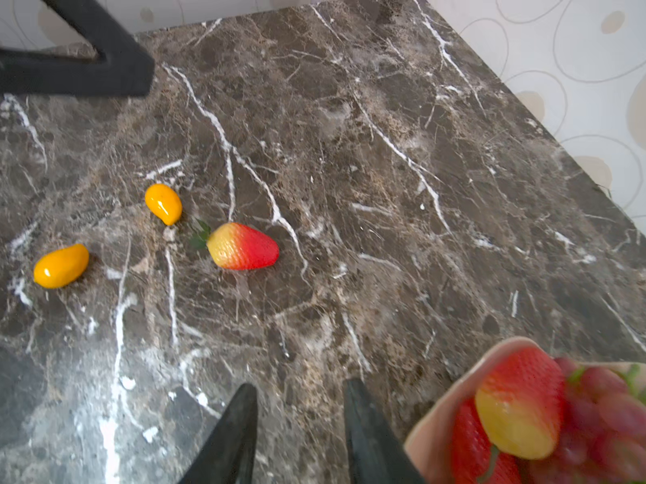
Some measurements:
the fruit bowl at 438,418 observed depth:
17.6 cm.
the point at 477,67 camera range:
41.0 cm.
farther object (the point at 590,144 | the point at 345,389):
The point at 590,144.
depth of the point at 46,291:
21.2 cm.
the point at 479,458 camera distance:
16.3 cm.
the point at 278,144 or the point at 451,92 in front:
The point at 278,144.
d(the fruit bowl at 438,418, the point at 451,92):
37.0 cm.
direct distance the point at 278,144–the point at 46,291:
25.1 cm.
